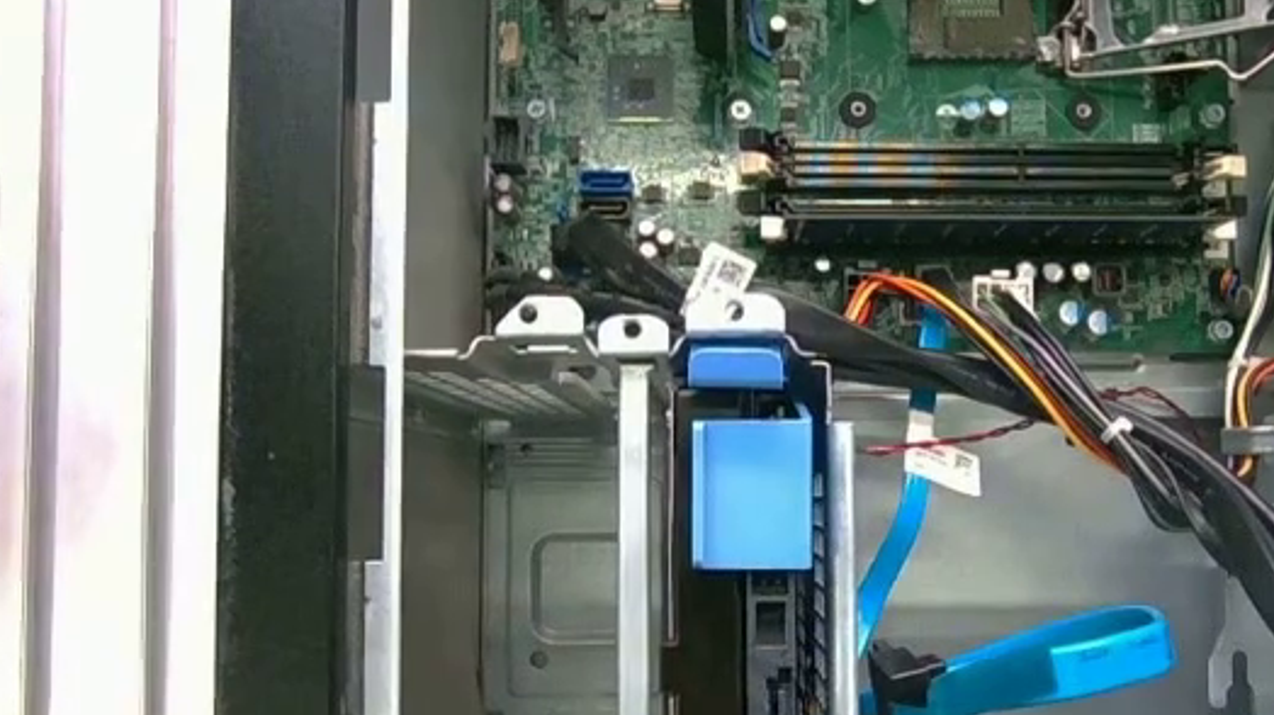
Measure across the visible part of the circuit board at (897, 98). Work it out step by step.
Real size ≈ 24.1 cm
Opposite edges: (497, 98), (1229, 98)
Size in pixels = 1229 - 497 = 732 px
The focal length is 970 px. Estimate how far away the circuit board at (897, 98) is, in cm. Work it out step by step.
Depth = focal length × real size / size in pixels = 970 × 24.1 / 732 = 31.9 cm
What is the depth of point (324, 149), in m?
0.154
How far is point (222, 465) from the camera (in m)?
0.151
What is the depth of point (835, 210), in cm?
30.1
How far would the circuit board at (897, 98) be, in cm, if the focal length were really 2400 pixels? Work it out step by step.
Depth = focal length × real size / size in pixels = 2400 × 24.1 / 732 = 79.0 cm
